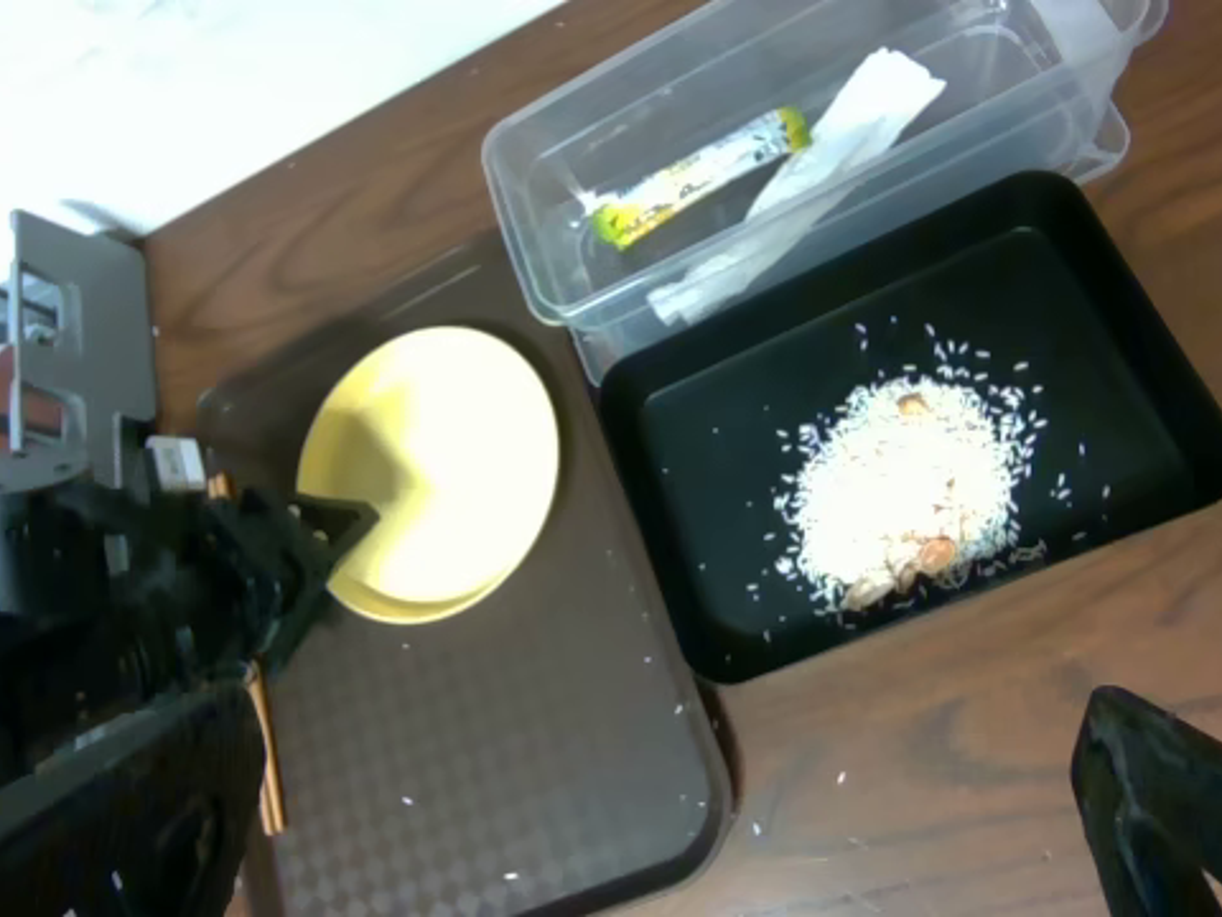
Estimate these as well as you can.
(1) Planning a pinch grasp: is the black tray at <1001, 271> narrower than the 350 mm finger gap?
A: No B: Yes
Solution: B
